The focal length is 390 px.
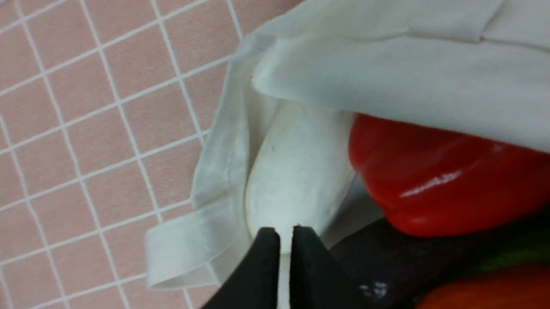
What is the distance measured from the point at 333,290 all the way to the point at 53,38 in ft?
0.883

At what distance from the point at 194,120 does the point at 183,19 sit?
64 millimetres

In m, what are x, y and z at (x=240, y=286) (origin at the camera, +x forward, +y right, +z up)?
(0.082, -0.008, -0.027)

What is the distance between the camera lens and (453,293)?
0.160 metres

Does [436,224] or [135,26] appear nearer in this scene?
[436,224]

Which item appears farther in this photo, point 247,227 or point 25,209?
point 25,209

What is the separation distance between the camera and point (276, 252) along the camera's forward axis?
0.098 m

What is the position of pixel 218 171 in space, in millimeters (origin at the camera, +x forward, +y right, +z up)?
(239, -36, -8)

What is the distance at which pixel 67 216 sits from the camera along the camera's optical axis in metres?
0.275

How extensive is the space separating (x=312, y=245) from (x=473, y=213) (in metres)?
0.075

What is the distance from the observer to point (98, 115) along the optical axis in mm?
264

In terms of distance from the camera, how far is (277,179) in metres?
0.207

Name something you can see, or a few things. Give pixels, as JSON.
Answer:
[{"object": "bag", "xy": [386, 73]}, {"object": "white radish", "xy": [296, 172]}]

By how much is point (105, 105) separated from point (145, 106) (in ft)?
0.094

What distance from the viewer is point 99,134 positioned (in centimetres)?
26.5

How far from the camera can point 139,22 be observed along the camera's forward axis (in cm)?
25.2

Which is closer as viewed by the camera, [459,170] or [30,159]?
[459,170]

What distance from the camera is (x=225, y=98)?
237mm
